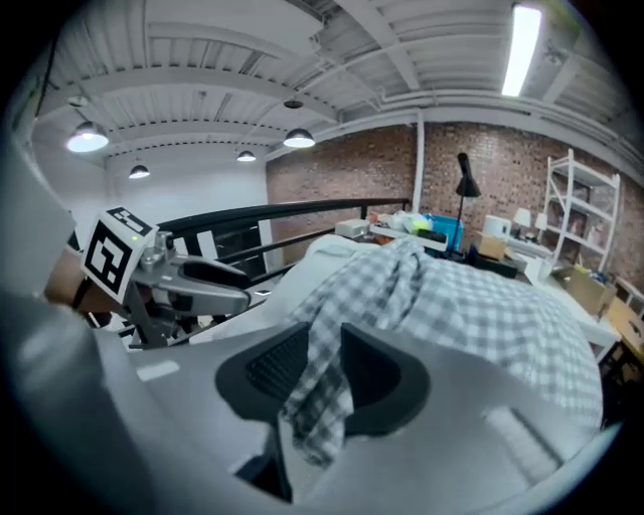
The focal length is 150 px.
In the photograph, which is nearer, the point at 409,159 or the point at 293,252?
the point at 409,159

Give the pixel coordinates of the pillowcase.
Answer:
[473, 312]

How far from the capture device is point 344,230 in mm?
978

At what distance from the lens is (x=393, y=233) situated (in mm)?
702

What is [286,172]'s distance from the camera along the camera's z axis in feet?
15.79

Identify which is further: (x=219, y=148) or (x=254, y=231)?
(x=254, y=231)

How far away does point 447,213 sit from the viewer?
2062 millimetres

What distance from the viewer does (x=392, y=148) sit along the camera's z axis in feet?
7.76

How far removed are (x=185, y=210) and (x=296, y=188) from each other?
12.625 feet

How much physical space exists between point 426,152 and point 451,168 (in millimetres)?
498

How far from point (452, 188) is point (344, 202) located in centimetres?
211.0

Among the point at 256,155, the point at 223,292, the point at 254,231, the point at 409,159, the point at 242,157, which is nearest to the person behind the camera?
the point at 223,292

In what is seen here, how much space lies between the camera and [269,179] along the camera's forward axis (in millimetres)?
5738

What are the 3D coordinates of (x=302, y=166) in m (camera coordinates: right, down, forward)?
(-0.638, -2.533, 4.168)

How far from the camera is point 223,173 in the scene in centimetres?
451.6

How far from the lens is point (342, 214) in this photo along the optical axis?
3664 millimetres

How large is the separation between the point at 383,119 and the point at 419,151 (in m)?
0.99

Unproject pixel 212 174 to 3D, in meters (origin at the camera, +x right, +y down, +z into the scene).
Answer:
(-3.835, -2.656, 4.235)
